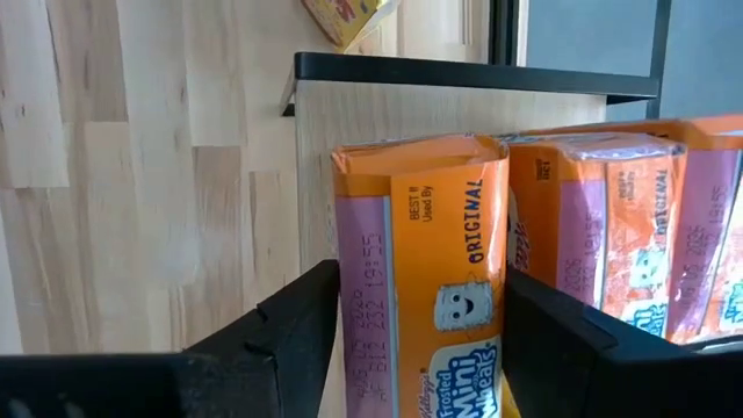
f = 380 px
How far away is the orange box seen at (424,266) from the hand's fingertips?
27 mm
